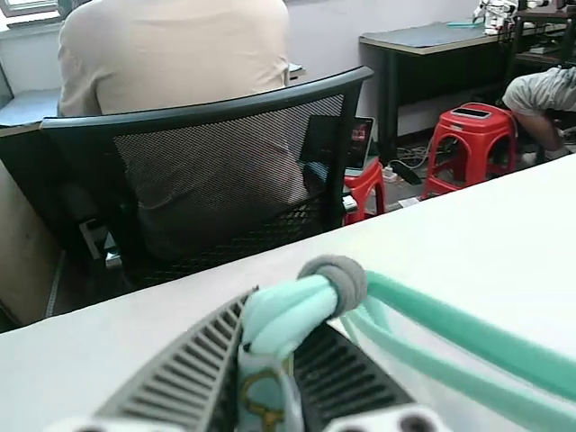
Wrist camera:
So how far away from us is the spot at pixel 490,411 in this picture? Reply in plain English.
Answer: From where the picture was taken, the spot at pixel 490,411 is about 32.0 cm away.
Estimate how far from the lens the spot at pixel 190,69 is. Reply in plain English.
Answer: The z-distance from the camera to the spot at pixel 190,69 is 68.4 cm.
What's the z-distance of the spot at pixel 177,401 from the camera? Reply in plain English.
Answer: The spot at pixel 177,401 has a depth from the camera of 8.3 cm.
what is distance of the spot at pixel 290,379 to the camera
Reply in plain English.
Answer: From the viewpoint of this photo, the spot at pixel 290,379 is 9.7 cm away.
Okay, the spot at pixel 346,381 versus the spot at pixel 117,80: which one's closer to the camera? Reply in plain English.
Answer: The nearer to the camera, of the spot at pixel 346,381 and the spot at pixel 117,80, is the spot at pixel 346,381.
